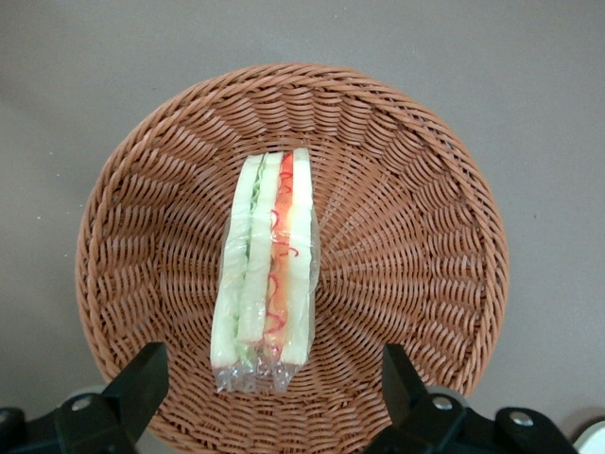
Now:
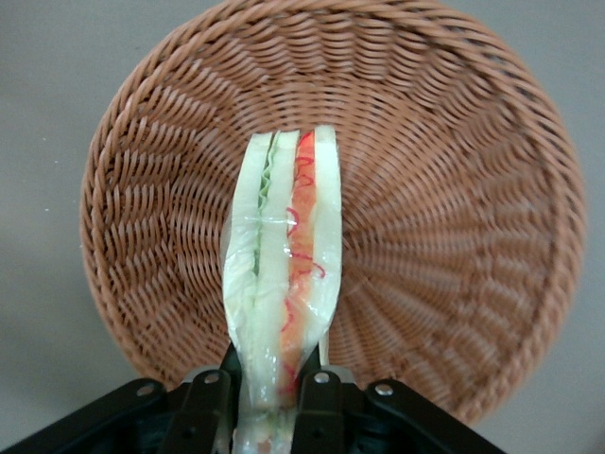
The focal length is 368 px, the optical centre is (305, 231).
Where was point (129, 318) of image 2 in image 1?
[108, 327]
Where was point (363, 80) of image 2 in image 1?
[344, 144]
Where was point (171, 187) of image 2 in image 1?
[165, 211]
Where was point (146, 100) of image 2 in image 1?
[161, 135]
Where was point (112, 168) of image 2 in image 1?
[119, 188]
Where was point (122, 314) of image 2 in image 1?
[102, 322]
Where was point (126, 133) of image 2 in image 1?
[138, 160]
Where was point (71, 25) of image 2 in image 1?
[98, 61]
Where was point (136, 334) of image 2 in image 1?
[112, 343]
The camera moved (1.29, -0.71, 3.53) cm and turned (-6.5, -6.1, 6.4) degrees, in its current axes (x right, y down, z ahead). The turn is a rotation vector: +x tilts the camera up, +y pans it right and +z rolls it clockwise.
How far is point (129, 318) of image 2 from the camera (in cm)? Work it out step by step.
In image 1: (108, 327)
Lens distortion: small
With the camera's turn undone = (108, 327) rotated by (6.5, 6.1, -6.4) degrees = (169, 298)
Parallax in x = 169 - 129 = 40 px
Pixels from centre = 169 - 305 = -136 px
Depth = (focal length * move right - pixels from centre * move ahead) / parallax = (368 * 1.29 - (-136) * 3.53) / 40 = (474.72 - (-480.08)) / 40 = 954.8 / 40 = 23.9 cm
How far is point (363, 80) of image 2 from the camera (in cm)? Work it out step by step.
In image 1: (344, 144)
Lens distortion: small
With the camera's turn undone = (344, 144) rotated by (6.5, 6.1, -6.4) degrees = (373, 90)
Parallax in x = 373 - 363 = 10 px
Pixels from centre = 373 - 305 = 68 px
Depth = (focal length * move right - pixels from centre * move ahead) / parallax = (368 * 1.29 - 68 * 3.53) / 10 = (474.72 - 240.04) / 10 = 234.68 / 10 = 23.5 cm
